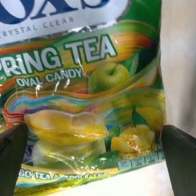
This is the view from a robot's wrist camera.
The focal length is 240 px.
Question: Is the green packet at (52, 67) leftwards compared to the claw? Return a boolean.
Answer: true

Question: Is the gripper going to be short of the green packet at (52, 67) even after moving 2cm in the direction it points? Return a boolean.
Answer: false

